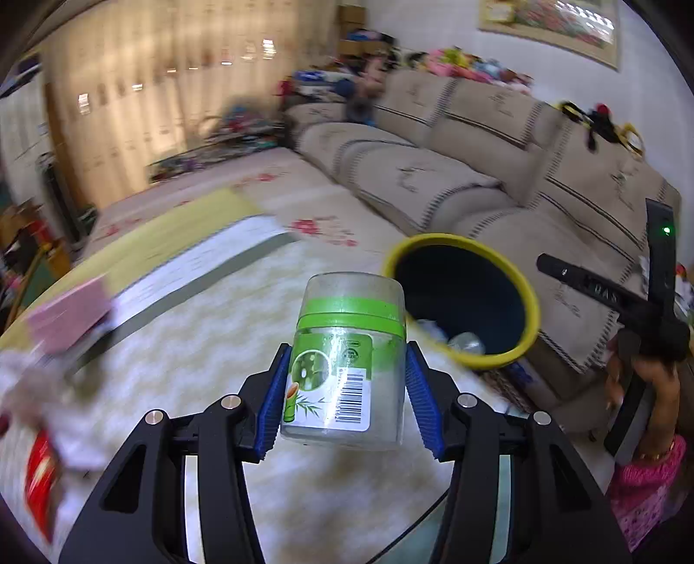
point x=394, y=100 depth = 1.58 metres
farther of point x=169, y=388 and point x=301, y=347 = point x=169, y=388
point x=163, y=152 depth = 1.88 metres
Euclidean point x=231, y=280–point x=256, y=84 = 2.64 metres
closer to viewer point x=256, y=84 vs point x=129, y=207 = point x=129, y=207
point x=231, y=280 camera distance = 0.25 metres
